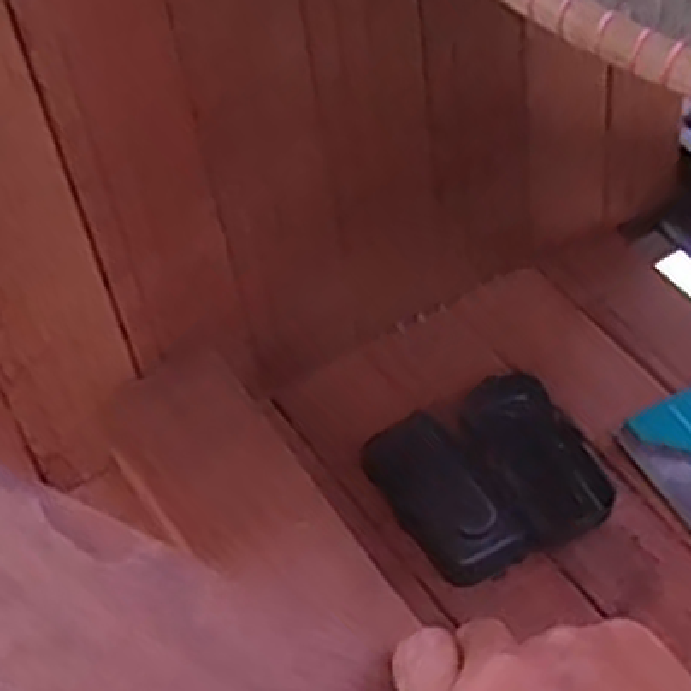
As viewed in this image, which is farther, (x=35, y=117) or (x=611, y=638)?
(x=35, y=117)

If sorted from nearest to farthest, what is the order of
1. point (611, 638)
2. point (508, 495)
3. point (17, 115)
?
point (611, 638)
point (17, 115)
point (508, 495)

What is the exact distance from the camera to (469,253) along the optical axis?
0.72m

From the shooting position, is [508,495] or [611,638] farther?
[508,495]

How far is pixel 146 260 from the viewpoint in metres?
0.61

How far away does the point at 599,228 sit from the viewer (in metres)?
0.78

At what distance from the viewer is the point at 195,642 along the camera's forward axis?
33.7 cm

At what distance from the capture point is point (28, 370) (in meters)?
0.61

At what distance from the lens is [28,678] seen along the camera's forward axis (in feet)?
1.04

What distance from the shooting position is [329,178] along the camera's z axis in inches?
25.37

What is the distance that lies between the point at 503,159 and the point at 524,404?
0.15 meters

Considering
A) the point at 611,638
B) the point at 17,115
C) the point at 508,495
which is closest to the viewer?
the point at 611,638

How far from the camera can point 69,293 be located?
1.970 feet

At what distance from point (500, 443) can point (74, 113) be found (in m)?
0.27

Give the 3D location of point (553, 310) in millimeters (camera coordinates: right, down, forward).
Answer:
(132, -22, 731)

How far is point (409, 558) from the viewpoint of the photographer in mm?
615

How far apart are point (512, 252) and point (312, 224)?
0.494ft

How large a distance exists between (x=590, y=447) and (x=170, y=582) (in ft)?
1.21

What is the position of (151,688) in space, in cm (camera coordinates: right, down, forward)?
(-5.5, 9.7, 32.8)

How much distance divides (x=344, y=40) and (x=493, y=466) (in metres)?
0.23

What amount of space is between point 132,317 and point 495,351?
219 mm

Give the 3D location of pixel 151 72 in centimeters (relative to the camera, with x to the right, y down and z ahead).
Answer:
(-8.7, -12.3, 56.5)

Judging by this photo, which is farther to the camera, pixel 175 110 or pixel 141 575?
pixel 175 110
